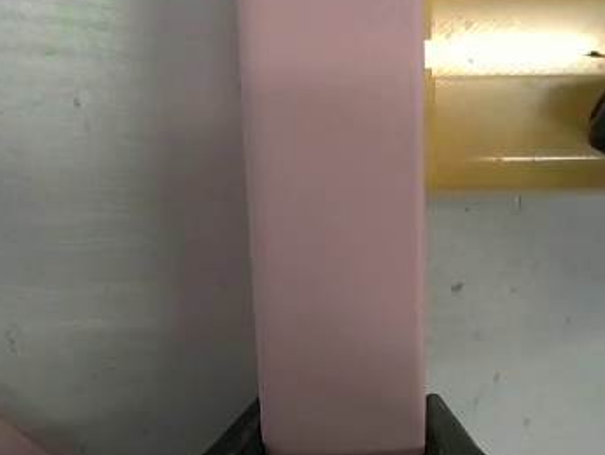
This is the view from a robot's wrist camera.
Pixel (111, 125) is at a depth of 133 millimeters.
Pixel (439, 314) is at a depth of 172 millimeters.
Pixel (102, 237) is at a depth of 135 millimeters.
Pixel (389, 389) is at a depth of 104 millimeters.
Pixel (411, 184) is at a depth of 100 millimeters.
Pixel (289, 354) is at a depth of 105 millimeters.
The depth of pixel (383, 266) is 102 millimeters.
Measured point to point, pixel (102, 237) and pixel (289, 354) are 50 millimeters apart.
